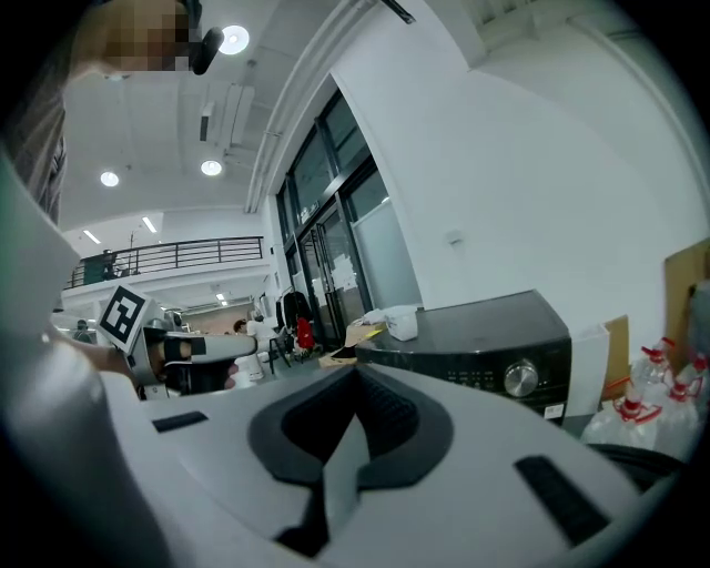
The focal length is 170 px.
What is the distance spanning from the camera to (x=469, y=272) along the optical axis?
97.3 cm

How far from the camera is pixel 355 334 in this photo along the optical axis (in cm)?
175.1

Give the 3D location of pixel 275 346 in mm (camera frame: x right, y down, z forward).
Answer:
(-1526, 1276, 2964)

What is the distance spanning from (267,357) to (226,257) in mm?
3169

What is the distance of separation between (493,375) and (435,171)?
4.243ft

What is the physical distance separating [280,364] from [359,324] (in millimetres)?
2444

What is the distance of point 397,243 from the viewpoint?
1.78m

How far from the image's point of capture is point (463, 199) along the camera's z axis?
3.023ft

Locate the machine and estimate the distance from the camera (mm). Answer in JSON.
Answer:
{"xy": [488, 340], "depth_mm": 293}

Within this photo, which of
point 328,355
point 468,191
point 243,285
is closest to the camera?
point 468,191

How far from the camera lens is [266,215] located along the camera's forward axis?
14.874 feet

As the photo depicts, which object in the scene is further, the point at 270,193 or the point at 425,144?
the point at 270,193

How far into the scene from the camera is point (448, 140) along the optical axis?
88.0 cm

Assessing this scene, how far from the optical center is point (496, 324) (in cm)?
34.6

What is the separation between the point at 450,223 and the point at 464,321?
820 mm

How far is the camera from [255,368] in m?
2.55

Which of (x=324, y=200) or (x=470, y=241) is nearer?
(x=470, y=241)

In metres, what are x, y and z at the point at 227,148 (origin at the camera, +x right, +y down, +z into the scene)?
(-3.124, -3.309, 2.877)
